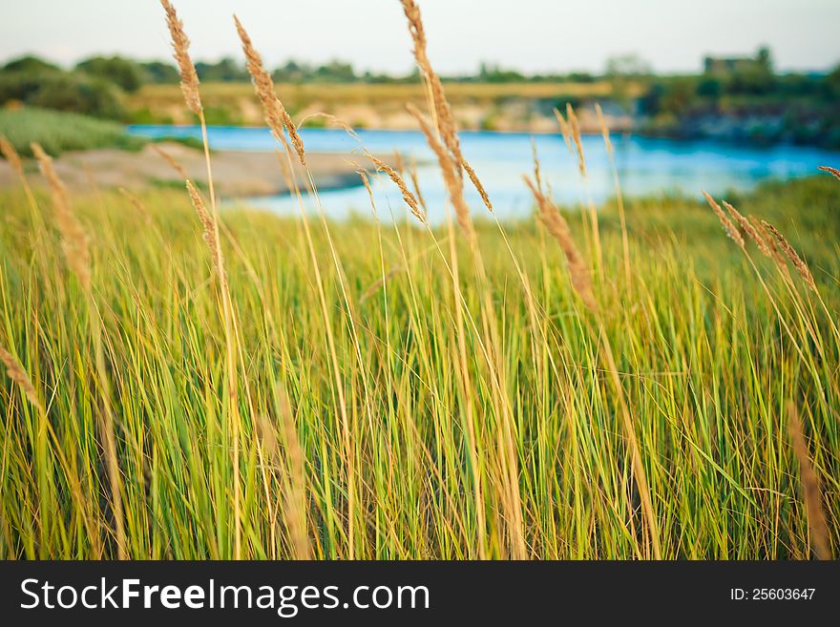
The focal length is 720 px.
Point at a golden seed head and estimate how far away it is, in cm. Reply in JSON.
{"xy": [269, 97], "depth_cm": 80.1}
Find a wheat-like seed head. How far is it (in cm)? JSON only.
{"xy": [808, 487], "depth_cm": 57.7}
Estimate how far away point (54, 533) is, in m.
0.984
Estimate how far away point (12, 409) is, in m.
1.127
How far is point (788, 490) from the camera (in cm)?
112.6
